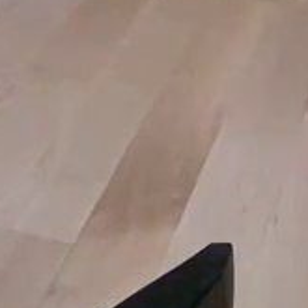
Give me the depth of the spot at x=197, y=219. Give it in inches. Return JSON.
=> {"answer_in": 12.7}
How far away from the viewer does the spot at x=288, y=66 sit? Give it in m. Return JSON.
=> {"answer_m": 0.392}
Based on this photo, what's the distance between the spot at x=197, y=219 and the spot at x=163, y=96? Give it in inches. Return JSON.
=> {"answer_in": 3.9}
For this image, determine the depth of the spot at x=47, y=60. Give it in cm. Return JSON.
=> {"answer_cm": 42.8}
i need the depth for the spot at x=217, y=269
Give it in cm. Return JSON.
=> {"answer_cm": 9.2}
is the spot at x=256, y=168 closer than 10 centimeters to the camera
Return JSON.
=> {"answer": false}
